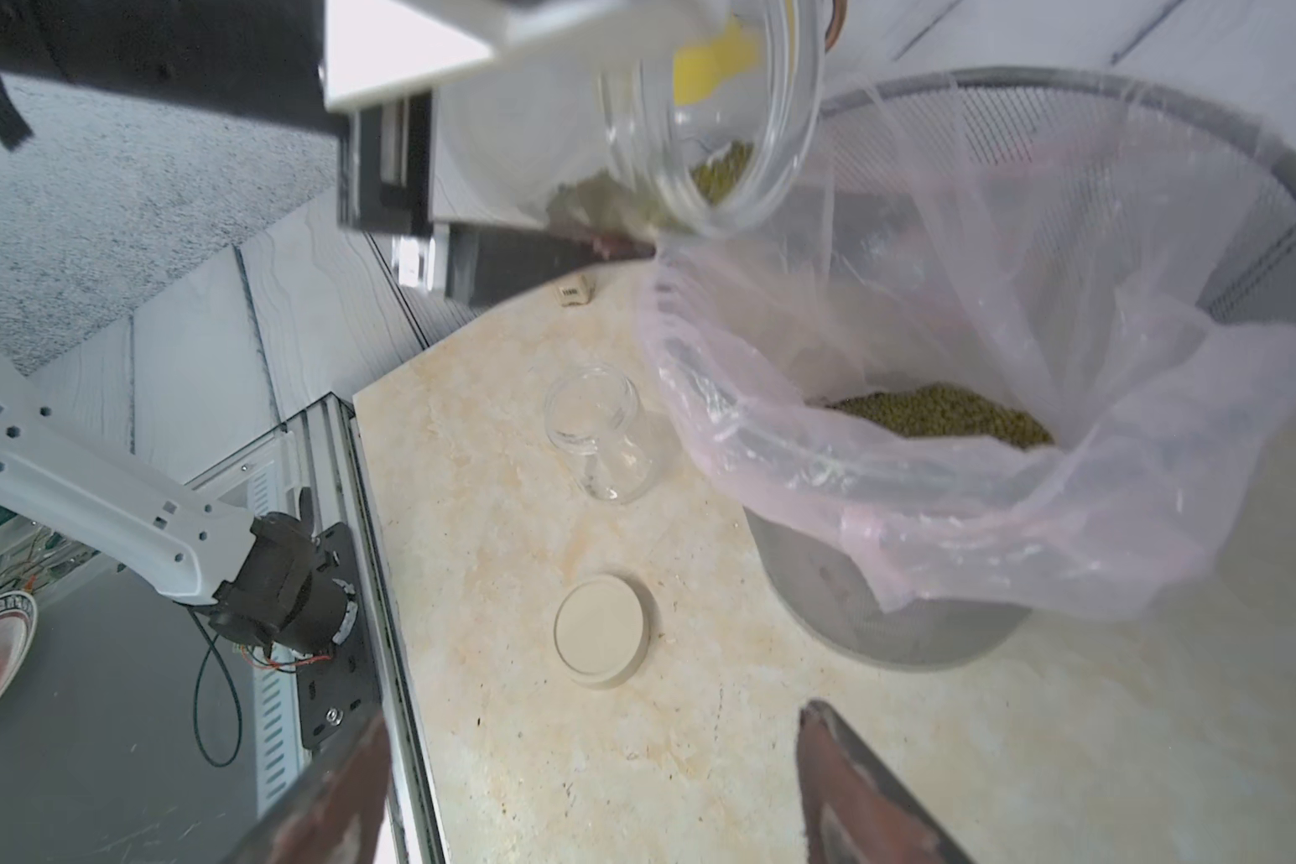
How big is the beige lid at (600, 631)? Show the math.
Physical size: about 7.6 cm
Edge pixels: (554, 647), (644, 617)
Apparent size = sqrt((644 - 554)^2 + (647 - 617)^2) = 95 px
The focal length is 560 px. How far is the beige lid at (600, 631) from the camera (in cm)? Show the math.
Depth = focal length * physical size / apparent size = 560 * 7.6 / 95 = 44.8 cm
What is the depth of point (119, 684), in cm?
55.6
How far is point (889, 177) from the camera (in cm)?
30.7
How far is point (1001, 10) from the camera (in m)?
0.50
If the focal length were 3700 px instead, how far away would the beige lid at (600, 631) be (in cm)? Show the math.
Depth = focal length * physical size / apparent size = 3700 * 7.6 / 95 = 296.0 cm
